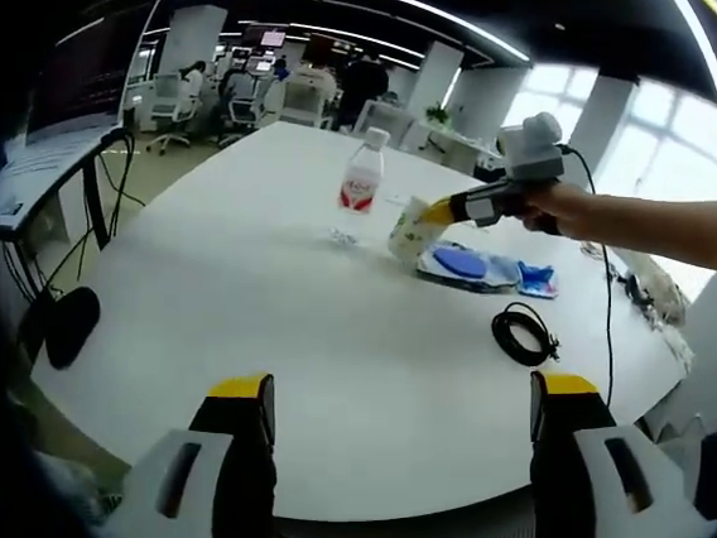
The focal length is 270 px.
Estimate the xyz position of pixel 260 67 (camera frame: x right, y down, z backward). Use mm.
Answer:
(-1350, -2502, -2511)

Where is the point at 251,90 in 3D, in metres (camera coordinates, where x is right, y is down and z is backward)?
(-1.321, -2.030, -2.417)

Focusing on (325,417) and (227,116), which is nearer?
(325,417)

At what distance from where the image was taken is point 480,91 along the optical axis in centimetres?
434.3

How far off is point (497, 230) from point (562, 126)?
10.876ft

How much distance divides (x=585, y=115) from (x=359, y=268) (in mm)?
3523

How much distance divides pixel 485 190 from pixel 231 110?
3.007 meters

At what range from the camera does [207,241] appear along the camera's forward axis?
1.081 feet

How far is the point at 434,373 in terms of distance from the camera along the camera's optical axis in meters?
0.267

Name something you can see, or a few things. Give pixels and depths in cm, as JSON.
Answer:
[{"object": "desk", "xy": [280, 369], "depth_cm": 22.9}]

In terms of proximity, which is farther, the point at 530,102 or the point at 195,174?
the point at 530,102

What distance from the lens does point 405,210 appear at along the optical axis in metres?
0.348

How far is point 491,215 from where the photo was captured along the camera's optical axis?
0.846ft

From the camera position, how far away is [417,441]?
0.200 m

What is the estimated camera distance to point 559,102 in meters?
2.356

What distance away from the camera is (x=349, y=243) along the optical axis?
16.10 inches

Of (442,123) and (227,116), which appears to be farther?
(442,123)

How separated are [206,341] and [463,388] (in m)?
0.272
